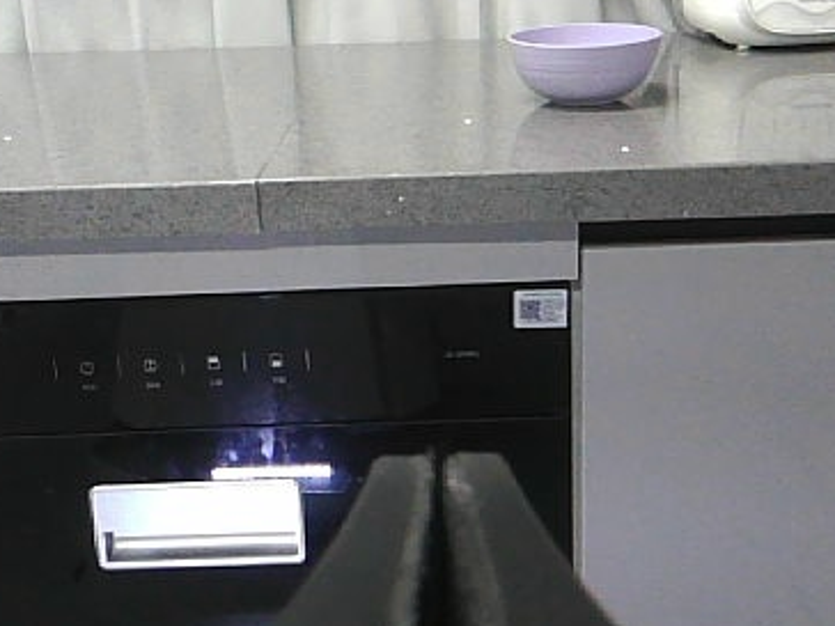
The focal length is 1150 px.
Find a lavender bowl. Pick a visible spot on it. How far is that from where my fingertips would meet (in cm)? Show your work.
Where the fingertips would meet: at (442, 544), depth ≈ 12.0 cm
Lavender bowl: at (572, 63), depth ≈ 95.1 cm
Forward = object depth − fingertip depth = 95.1 − 12.0 = 83.1 cm
Right of the fingertips ≈ 10.8 cm
Down from the fingertips ≈ -19.1 cm
Straight-line distance = √(forward² + right² + down²) = √(83.1² + 10.8² + (-19.1)²) = 85.9 cm
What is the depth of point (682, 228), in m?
0.83
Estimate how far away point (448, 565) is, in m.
0.10
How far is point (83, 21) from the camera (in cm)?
142.1
